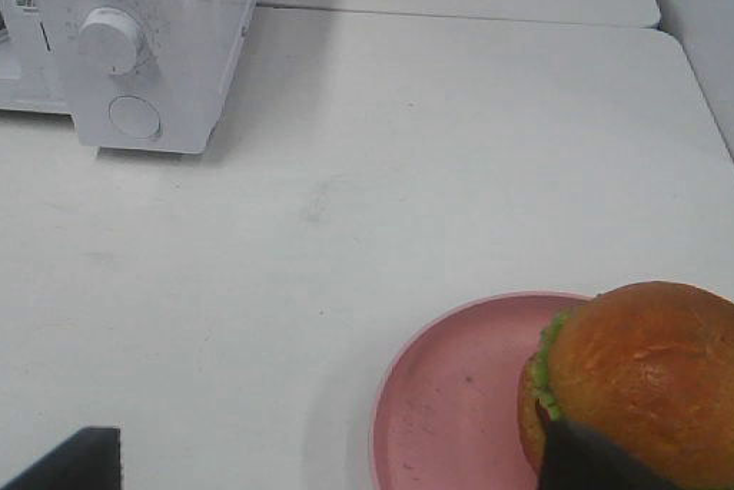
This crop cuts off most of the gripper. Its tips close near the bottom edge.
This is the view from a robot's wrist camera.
(1) In which direction and by how much should the end effector translate sideways to align with the pink plate near column 445, row 449?
A) left 6.7 centimeters
B) right 6.7 centimeters
Solution: B
(2) Compute the distance between the fingertips and the burger near column 667, row 383.
A) 22.3 centimeters
B) 40.7 centimeters
C) 74.4 centimeters
Solution: A
(3) Guess how far the pink plate near column 445, row 449 is from the lens.
A) 22.4 centimeters
B) 13.0 centimeters
C) 38.3 centimeters
D) 65.7 centimeters
Solution: C
